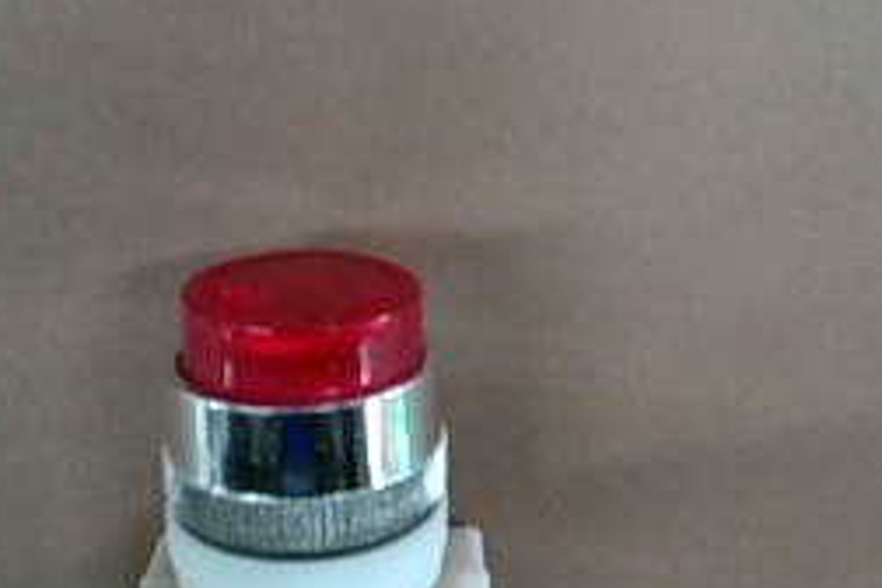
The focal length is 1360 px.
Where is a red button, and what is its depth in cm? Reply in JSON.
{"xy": [285, 330], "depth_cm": 12.4}
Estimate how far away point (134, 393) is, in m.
0.15
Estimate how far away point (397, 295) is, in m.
0.13
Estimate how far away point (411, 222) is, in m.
0.14
